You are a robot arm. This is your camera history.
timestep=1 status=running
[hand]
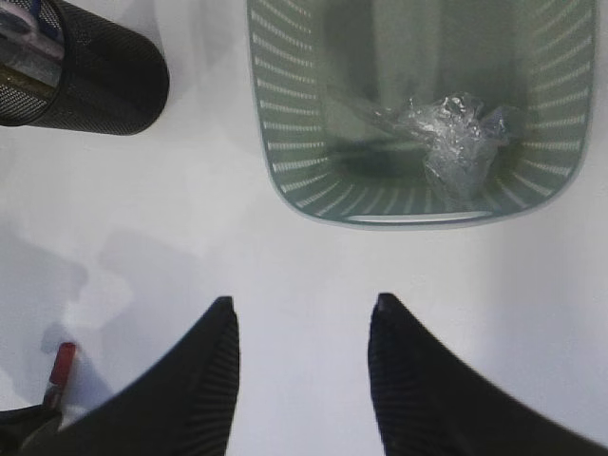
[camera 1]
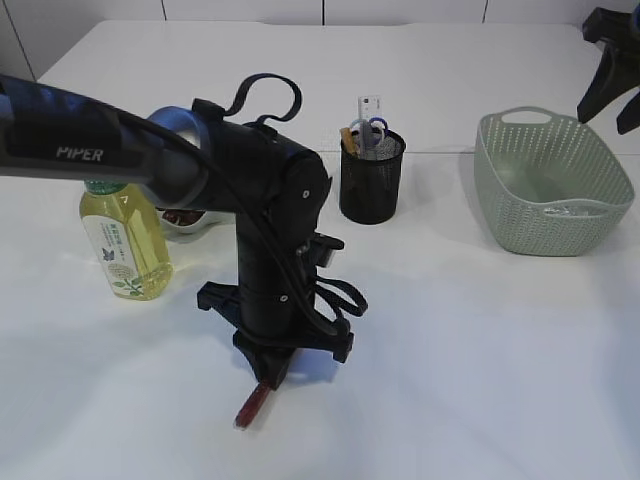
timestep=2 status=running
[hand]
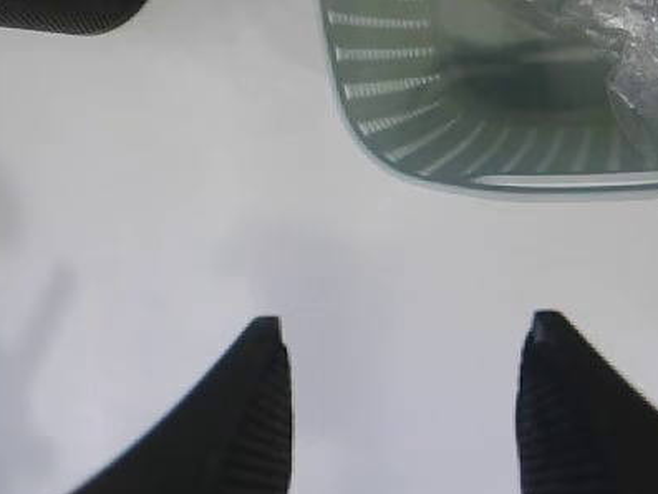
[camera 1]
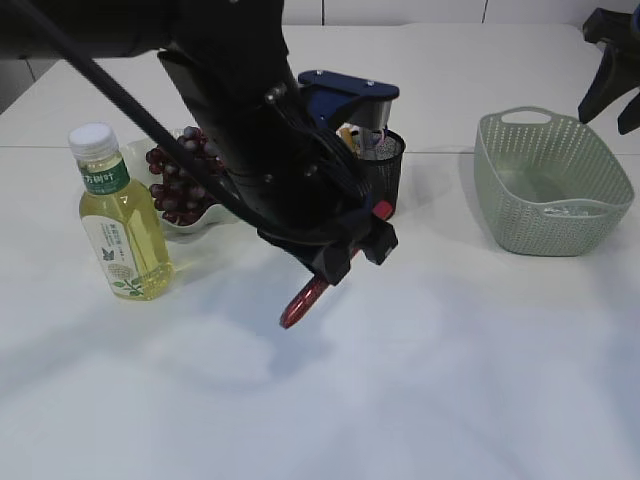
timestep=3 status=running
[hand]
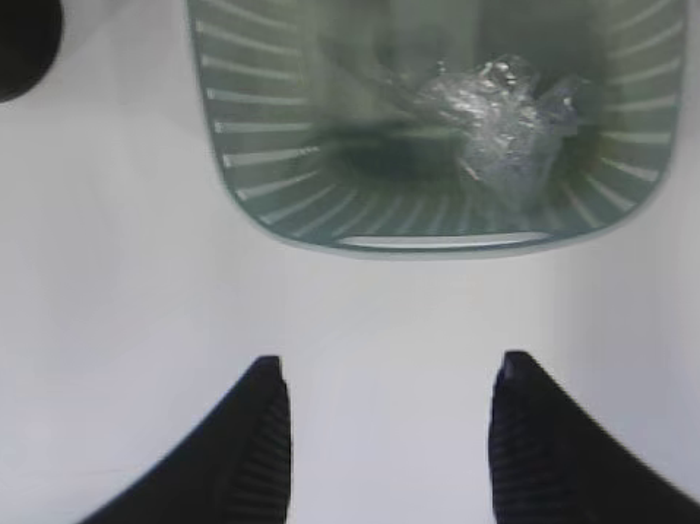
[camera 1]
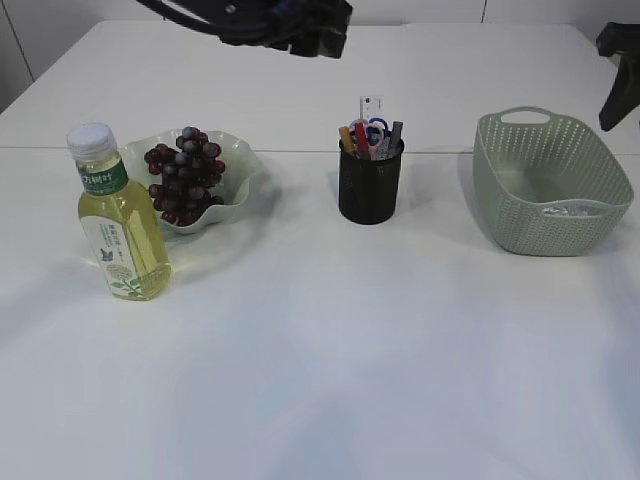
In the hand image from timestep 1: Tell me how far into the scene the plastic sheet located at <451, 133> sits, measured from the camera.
Somewhere near 0.251 meters.
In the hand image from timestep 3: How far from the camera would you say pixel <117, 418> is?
0.365 meters from the camera.
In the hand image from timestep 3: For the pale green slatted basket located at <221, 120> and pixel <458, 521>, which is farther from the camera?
It's pixel <458, 521>.
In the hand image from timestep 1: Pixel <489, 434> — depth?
Roughly 0.064 meters.
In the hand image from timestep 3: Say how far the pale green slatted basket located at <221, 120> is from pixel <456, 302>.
Around 0.134 meters, point to point.
